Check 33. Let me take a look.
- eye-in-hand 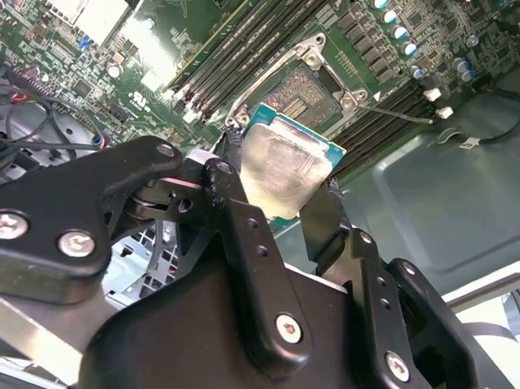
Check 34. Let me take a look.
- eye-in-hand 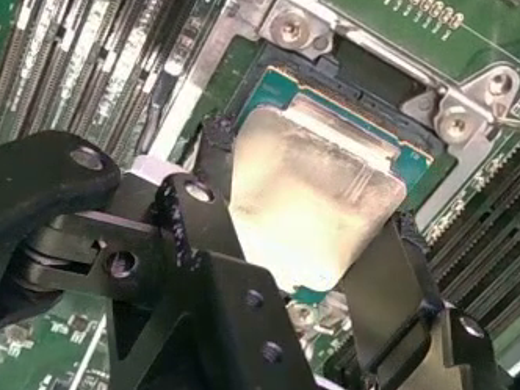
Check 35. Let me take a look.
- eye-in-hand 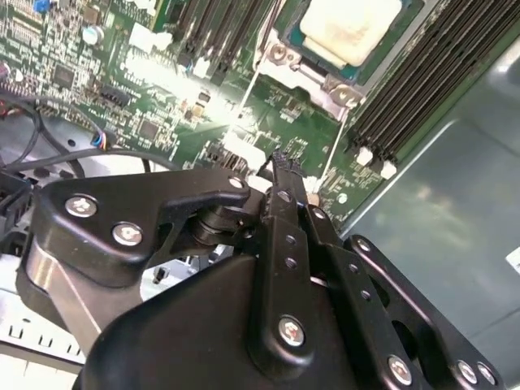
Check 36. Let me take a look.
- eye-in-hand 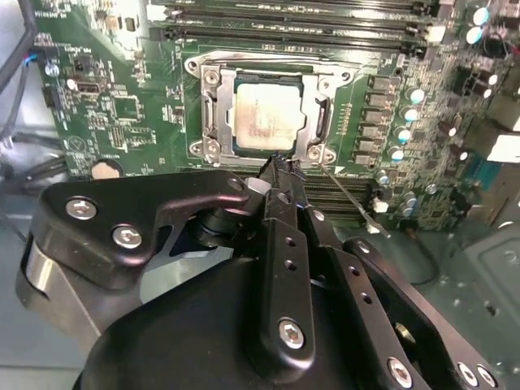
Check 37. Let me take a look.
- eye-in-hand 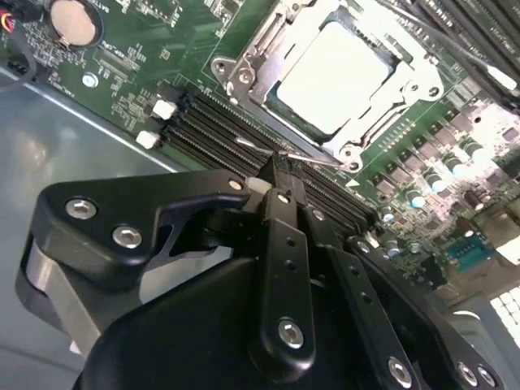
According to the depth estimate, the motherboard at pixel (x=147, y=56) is 16.0 centimeters from the camera.
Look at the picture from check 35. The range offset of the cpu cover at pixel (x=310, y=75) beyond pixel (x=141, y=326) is 13.2 centimeters.
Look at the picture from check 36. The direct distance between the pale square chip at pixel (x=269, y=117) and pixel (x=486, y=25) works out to 13.2 centimeters.
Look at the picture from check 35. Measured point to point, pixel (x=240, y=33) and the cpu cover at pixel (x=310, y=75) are 4.6 centimeters apart.
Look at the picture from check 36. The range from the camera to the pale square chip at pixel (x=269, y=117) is 20.4 centimeters.
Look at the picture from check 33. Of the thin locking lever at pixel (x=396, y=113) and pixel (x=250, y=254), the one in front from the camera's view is pixel (x=250, y=254).
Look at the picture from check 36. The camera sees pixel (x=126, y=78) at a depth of 20.0 centimeters.
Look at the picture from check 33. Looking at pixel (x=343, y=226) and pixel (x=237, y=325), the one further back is pixel (x=343, y=226).
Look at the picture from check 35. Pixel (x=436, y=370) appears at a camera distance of 8.2 centimeters.
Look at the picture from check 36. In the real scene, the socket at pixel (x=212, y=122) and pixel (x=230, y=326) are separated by 16.3 centimeters, point to point.
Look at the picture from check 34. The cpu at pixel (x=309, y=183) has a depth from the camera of 14.5 centimeters.
